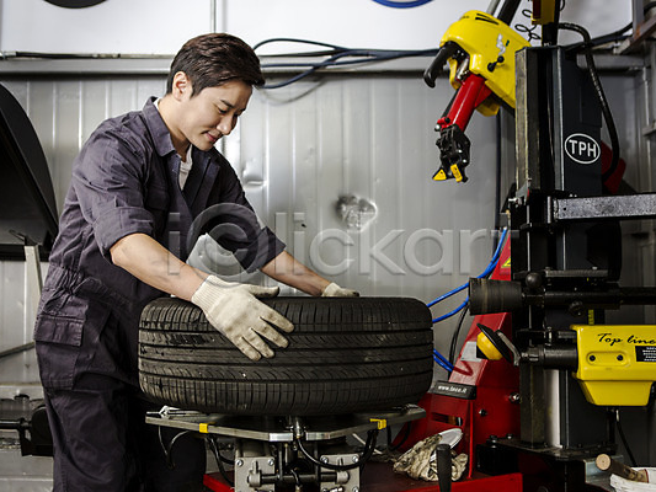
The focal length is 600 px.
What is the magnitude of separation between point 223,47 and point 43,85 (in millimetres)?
1212

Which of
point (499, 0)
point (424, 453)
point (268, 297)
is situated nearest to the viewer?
point (268, 297)

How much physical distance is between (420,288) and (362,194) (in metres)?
0.43

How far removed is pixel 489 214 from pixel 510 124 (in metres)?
0.36

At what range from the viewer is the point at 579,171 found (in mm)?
1489

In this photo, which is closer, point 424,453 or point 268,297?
point 268,297

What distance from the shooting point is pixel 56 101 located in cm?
237

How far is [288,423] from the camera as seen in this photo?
1.17 metres

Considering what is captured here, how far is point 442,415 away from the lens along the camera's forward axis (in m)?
1.63

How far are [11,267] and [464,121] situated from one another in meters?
1.77

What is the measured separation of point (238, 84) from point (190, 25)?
0.99 metres

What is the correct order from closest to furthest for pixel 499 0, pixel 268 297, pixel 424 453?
pixel 268 297 < pixel 424 453 < pixel 499 0

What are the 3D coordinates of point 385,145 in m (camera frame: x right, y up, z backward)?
(0.23, 0.39, -2.35)

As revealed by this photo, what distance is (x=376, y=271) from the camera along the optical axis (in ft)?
7.68

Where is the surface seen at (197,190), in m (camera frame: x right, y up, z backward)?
(-0.38, 0.16, -1.76)

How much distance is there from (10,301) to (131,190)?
4.23 feet

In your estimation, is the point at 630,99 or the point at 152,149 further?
the point at 630,99

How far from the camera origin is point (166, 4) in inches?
93.3

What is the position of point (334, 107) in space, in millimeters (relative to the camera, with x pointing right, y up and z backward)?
(24, 543, -2363)

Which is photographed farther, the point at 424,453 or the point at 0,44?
the point at 0,44

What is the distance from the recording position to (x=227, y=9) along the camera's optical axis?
7.69 feet

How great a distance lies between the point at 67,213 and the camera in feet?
5.14

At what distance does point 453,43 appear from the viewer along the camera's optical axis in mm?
1821
